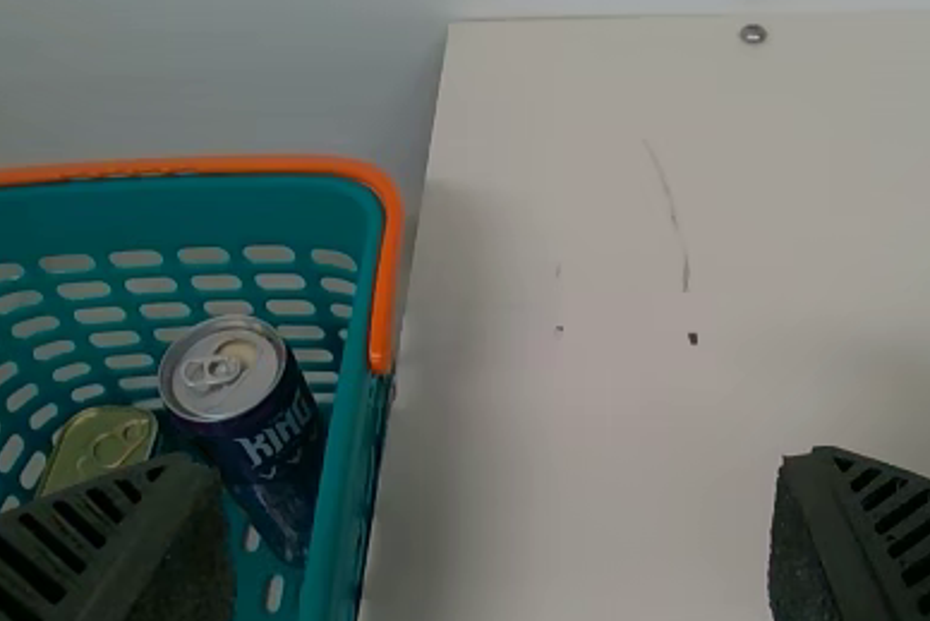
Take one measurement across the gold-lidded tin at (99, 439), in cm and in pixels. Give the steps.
Actual size ~ 6.1 cm
Endpoints: (48, 457), (155, 421)
Size in the image = sqrt((155 - 48)**2 + (457 - 421)**2) = 113 px
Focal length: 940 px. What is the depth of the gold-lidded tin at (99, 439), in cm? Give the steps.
Distance from the camera = focal length * actual size / size in the image = 940 * 6.1 / 113 = 50.7 cm
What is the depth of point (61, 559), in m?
0.096
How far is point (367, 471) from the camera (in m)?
0.362
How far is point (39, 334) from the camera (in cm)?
48.8
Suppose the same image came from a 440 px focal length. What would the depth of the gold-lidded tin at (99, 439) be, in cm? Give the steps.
Distance from the camera = focal length * actual size / size in the image = 440 * 6.1 / 113 = 23.8 cm
